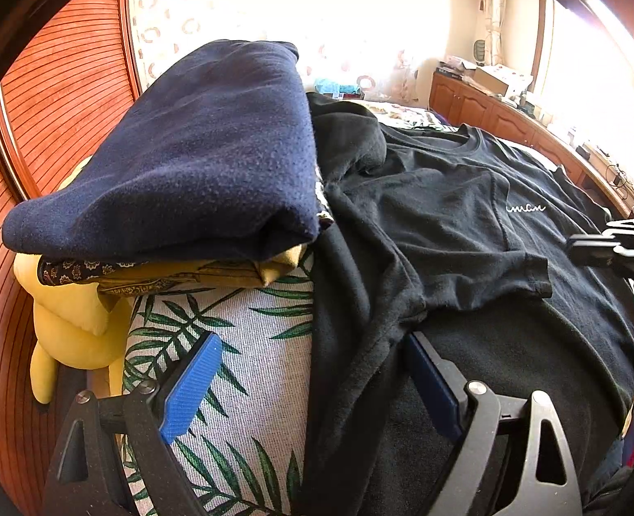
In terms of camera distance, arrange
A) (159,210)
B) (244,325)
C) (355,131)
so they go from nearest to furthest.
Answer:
(159,210), (244,325), (355,131)

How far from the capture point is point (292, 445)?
8.4 centimetres

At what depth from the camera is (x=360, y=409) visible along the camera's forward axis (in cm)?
9.1

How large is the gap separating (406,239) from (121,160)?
181mm

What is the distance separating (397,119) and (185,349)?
1.237 metres

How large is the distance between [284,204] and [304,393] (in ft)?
0.260

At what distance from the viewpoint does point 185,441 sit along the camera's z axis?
0.260 feet

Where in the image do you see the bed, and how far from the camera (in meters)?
[252, 322], 0.121 meters

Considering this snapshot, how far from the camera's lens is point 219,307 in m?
0.125

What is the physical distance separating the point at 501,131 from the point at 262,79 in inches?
70.06

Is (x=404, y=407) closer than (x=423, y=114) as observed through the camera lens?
Yes

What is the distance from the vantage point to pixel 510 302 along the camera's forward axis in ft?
0.418

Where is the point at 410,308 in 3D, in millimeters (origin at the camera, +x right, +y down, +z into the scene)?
(45, 24, 115)

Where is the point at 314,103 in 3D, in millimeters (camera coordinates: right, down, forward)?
(-2, -145, 207)

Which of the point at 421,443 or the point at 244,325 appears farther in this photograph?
the point at 244,325

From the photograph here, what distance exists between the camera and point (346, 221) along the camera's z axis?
155 millimetres

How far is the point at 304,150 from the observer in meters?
0.091

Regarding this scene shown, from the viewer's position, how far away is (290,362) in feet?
0.358
